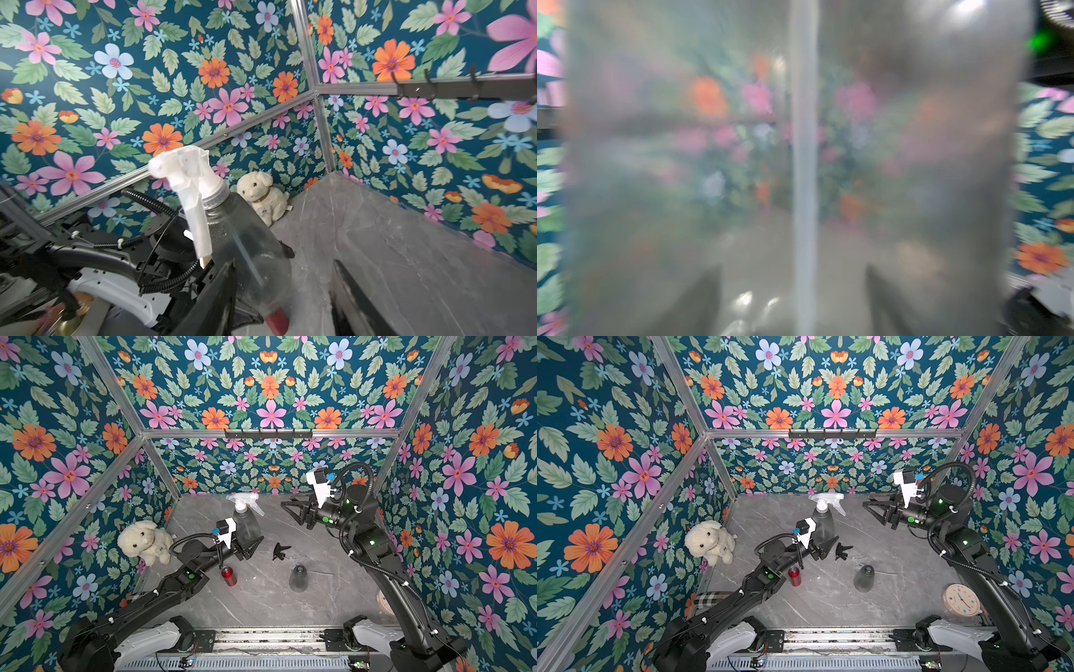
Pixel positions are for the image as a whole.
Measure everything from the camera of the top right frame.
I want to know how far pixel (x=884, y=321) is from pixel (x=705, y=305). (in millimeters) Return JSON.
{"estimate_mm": 65}
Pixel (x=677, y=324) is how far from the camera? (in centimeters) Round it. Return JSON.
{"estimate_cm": 6}
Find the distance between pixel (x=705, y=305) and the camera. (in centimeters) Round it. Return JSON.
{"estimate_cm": 7}
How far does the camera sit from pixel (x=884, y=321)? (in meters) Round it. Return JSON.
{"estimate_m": 0.07}
